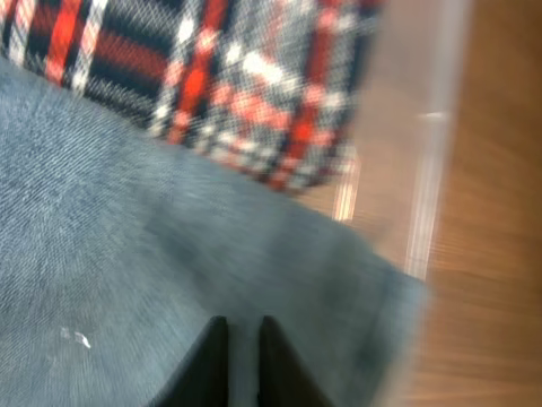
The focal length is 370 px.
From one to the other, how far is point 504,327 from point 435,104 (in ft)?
0.820

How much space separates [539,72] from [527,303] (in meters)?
0.253

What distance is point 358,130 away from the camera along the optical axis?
288 mm

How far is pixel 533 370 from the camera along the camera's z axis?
43.4 cm

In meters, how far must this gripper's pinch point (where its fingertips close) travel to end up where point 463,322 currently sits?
0.342

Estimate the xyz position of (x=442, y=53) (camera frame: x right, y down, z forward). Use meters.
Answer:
(0.151, -0.133, 0.334)

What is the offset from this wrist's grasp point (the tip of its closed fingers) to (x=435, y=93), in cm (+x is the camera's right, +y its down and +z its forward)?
(15.1, -13.1, 23.7)

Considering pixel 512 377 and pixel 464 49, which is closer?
pixel 464 49

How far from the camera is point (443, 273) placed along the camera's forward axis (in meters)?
0.347

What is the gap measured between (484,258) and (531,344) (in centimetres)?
14.0

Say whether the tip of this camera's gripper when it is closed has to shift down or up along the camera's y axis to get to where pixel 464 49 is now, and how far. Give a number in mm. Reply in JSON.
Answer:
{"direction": "up", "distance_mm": 177}

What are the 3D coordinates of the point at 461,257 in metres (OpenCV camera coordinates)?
(0.180, 0.051, 0.359)

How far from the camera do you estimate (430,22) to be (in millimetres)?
325

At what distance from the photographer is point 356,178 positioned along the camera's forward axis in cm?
28.9

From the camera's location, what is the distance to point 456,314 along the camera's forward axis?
0.359 metres

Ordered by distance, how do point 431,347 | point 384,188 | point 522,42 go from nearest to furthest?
point 384,188 < point 431,347 < point 522,42

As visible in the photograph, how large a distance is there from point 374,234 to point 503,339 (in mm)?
224

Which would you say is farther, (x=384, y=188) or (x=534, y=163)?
(x=534, y=163)

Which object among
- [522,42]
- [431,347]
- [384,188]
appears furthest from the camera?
[522,42]

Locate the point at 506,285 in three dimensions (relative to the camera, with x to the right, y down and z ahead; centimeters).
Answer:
(24.6, 8.6, 39.9)

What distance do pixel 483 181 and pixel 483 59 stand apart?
0.385 feet

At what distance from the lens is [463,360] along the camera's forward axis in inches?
14.46

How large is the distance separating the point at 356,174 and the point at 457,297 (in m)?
0.173

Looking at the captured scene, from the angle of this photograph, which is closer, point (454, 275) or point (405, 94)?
point (405, 94)

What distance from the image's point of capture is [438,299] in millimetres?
345

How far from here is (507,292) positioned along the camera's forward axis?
0.400m
